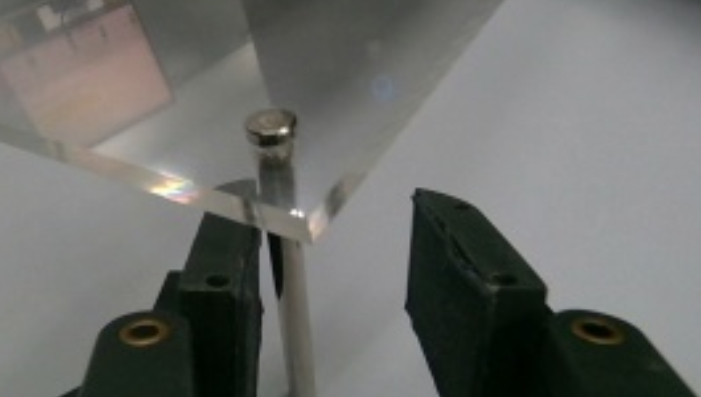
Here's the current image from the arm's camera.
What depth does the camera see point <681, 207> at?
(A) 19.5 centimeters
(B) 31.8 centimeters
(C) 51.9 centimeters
(A) 19.5 centimeters
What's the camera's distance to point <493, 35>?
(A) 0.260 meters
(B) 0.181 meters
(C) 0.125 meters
(A) 0.260 meters
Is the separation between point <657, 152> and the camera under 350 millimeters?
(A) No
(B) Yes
(B) Yes
